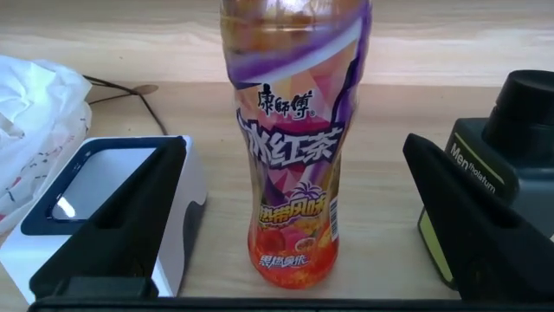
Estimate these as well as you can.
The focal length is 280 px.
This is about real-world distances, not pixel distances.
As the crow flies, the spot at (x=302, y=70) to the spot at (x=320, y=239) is 11 cm.
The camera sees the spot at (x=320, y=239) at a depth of 17 cm.
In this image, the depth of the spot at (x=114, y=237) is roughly 7 cm.
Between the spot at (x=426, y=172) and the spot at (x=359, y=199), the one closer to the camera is the spot at (x=426, y=172).
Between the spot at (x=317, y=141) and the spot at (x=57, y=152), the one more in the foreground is the spot at (x=317, y=141).
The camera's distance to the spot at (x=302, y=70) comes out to 10 cm.
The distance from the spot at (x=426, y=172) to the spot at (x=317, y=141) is 4 cm.
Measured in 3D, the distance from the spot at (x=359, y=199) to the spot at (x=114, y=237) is 22 cm.
